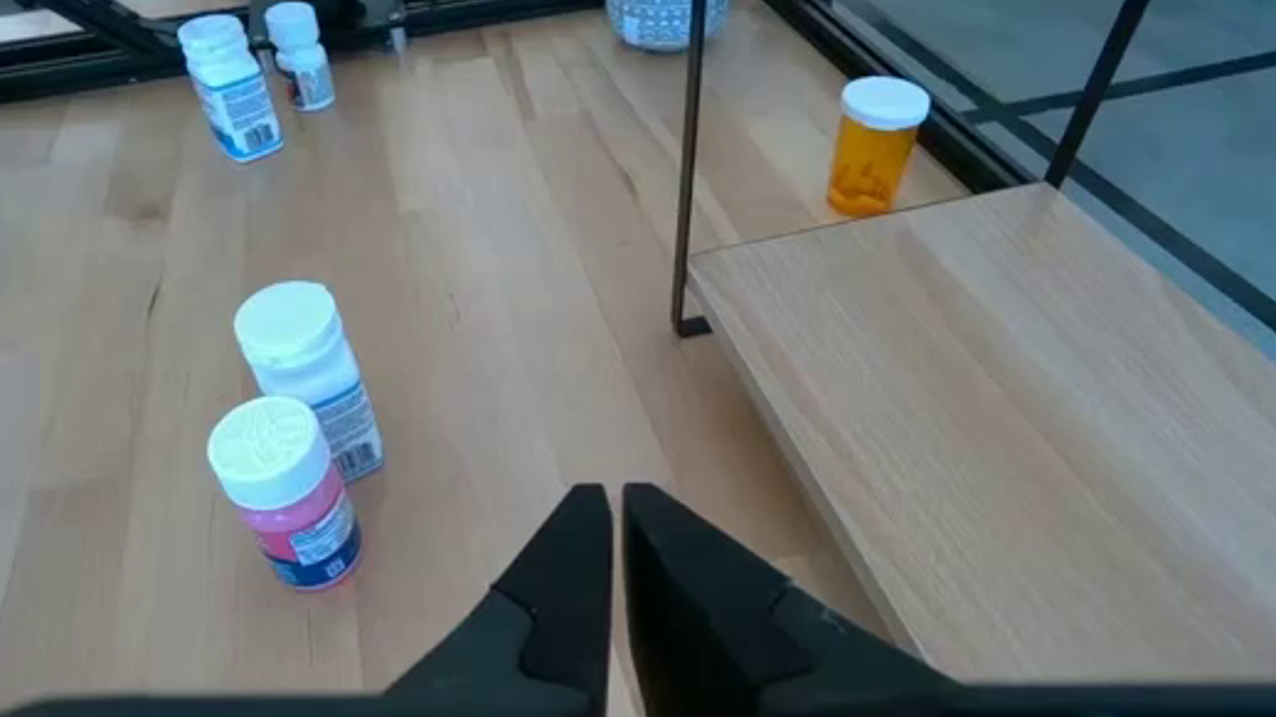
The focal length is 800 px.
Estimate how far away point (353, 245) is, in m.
0.471
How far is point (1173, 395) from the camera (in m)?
0.299
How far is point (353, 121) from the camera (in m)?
0.575
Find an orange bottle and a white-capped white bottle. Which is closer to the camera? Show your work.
Orange bottle: pixel (883, 99), depth ≈ 42.3 cm
White-capped white bottle: pixel (220, 62), depth ≈ 50.0 cm
Compare the depths: 42.3 < 50.0
Closer to the camera: orange bottle
